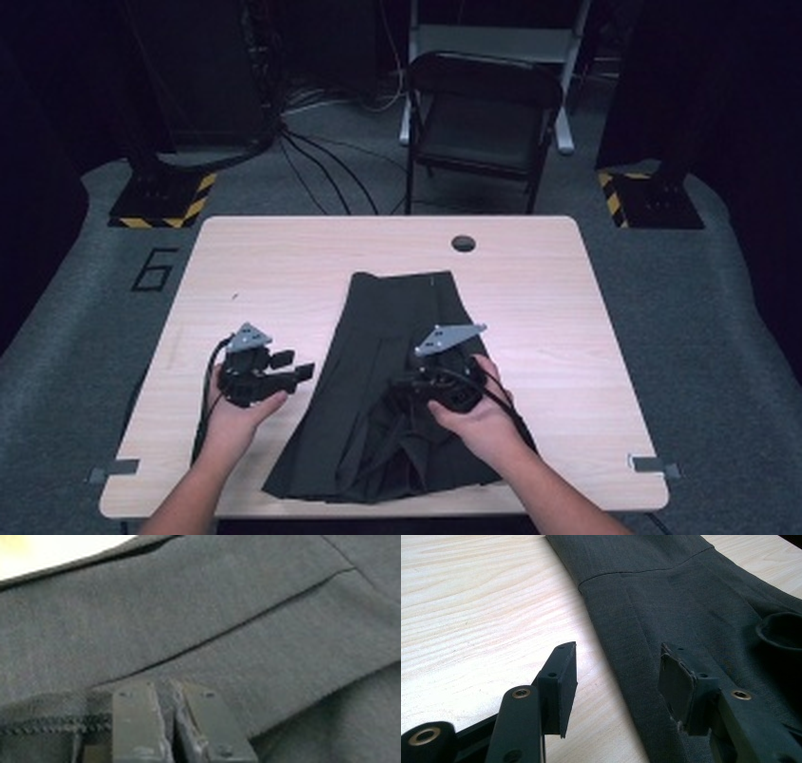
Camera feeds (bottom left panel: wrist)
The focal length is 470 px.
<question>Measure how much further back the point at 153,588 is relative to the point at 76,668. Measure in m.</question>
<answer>Approx. 0.030 m.</answer>
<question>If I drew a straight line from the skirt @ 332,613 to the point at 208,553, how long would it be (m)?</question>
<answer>Approx. 0.066 m.</answer>
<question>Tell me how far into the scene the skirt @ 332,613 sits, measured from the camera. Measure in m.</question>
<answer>Approx. 0.221 m.</answer>
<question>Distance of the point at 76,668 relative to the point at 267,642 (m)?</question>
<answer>Approx. 0.083 m.</answer>
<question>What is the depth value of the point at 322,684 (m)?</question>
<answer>Approx. 0.179 m.</answer>
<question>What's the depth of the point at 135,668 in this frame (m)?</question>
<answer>Approx. 0.201 m.</answer>
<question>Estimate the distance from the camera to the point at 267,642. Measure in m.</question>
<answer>Approx. 0.210 m.</answer>
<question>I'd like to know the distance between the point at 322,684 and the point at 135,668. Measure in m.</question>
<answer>Approx. 0.075 m.</answer>
